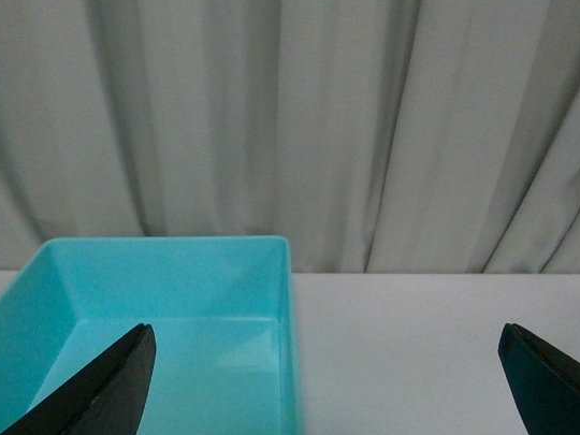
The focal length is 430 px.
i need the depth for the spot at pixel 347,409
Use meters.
0.373 meters
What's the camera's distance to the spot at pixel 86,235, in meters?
0.496 meters
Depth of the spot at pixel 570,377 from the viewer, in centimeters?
7.9 centimeters
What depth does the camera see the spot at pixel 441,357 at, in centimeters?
42.8 centimeters
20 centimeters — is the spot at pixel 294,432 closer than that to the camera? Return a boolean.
false
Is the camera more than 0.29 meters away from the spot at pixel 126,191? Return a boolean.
true
